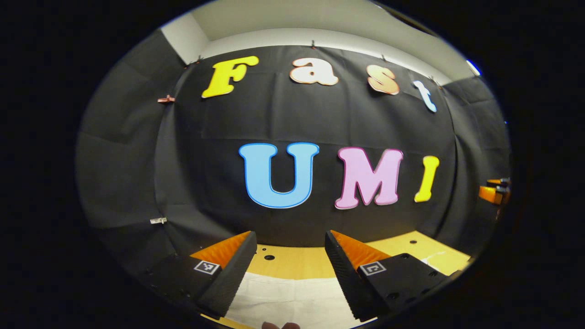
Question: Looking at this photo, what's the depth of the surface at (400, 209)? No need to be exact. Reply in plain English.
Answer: Judging by eye, the surface at (400, 209) is 597 millimetres from the camera.

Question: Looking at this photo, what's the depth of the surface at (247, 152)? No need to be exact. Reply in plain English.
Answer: Judging by eye, the surface at (247, 152) is 575 millimetres from the camera.

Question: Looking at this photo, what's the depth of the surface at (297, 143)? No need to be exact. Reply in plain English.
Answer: Judging by eye, the surface at (297, 143) is 569 millimetres from the camera.

